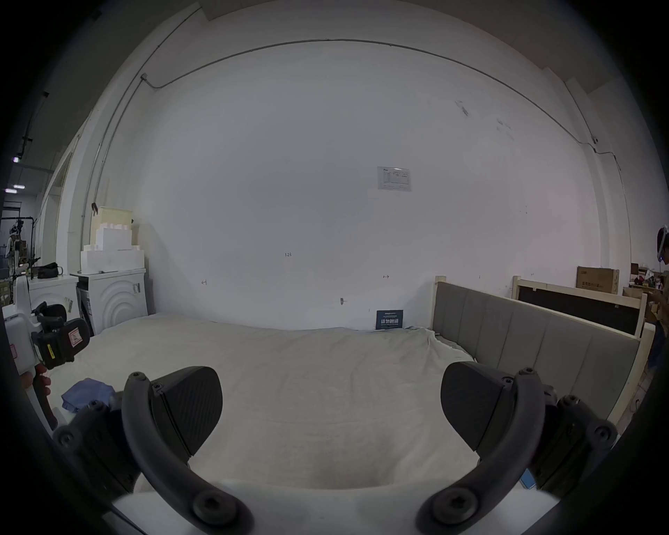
| farthest of the spot at <395, 356> and the spot at <420, 332> | spot at <420, 332> |
| est. distance the spot at <396, 195> to the spot at <224, 270> (millimeters) | 1256 |
| sensor-to-spot at <491, 248> distance (millimeters) | 1201 |
| the spot at <224, 270> camera depth (millimeters) | 1219 |
